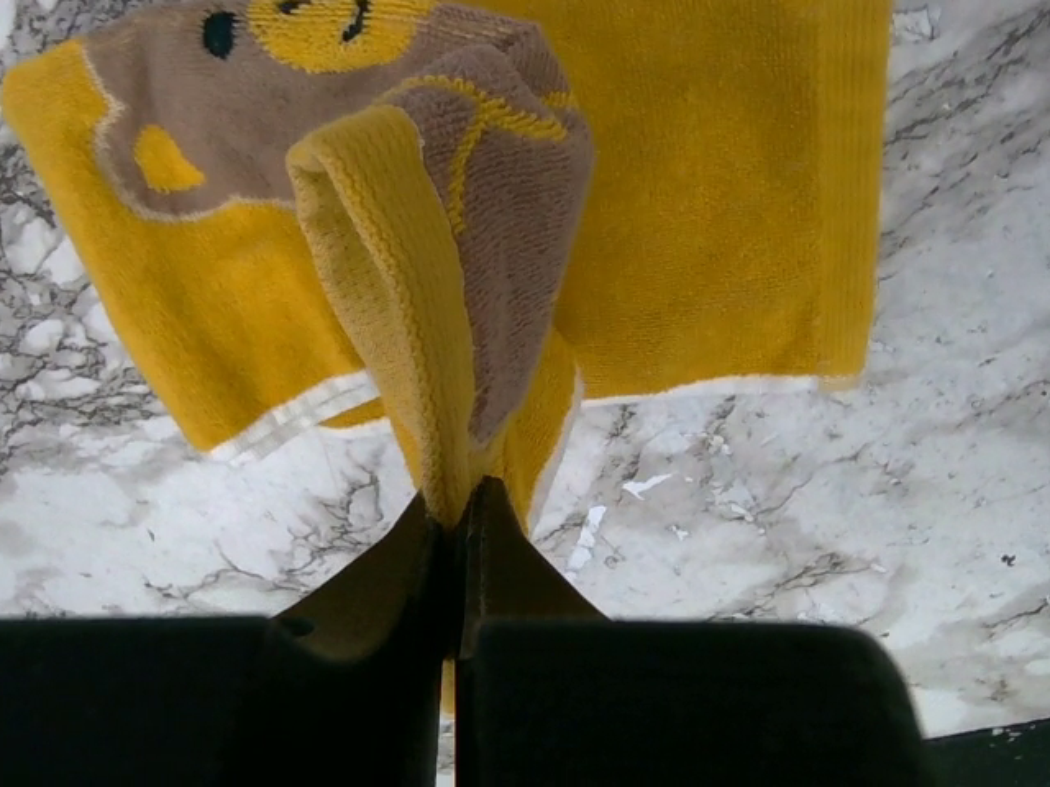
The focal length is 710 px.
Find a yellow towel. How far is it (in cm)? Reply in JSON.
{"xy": [727, 94], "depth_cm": 18.1}
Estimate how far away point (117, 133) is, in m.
0.193
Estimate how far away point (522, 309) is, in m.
0.127
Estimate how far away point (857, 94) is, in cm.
17.6
